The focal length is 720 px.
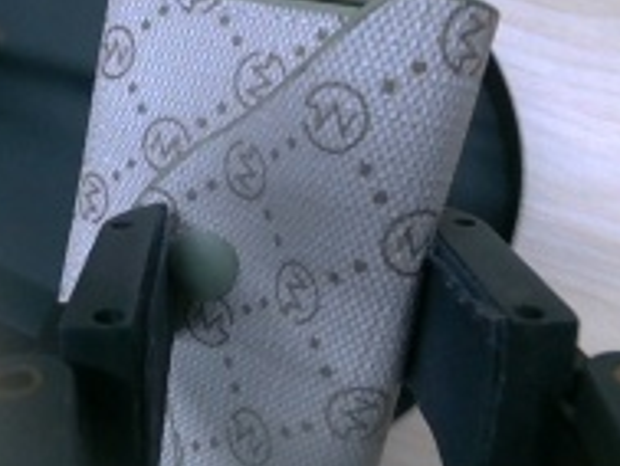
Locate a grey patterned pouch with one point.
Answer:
[273, 257]

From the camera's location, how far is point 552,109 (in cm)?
20.8

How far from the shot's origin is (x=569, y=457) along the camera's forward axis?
7.5 cm

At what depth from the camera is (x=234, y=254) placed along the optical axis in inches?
3.48

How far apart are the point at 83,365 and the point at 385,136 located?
0.040m

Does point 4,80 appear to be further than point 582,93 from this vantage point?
Yes

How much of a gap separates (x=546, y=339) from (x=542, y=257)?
0.142m

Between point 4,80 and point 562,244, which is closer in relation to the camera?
point 562,244

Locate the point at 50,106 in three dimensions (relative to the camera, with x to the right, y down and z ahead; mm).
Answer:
(-89, -43, 235)

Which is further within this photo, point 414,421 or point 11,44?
point 11,44

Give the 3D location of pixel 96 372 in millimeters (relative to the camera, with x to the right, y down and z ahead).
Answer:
(-21, 14, 69)

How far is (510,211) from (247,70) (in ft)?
0.457

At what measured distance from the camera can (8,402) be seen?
6.3 centimetres

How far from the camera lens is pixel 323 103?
0.080 m

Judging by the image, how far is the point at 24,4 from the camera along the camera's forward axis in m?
0.237

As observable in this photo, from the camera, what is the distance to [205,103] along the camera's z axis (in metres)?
0.086

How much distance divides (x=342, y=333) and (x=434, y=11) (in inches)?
1.47

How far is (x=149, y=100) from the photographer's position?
8.9cm
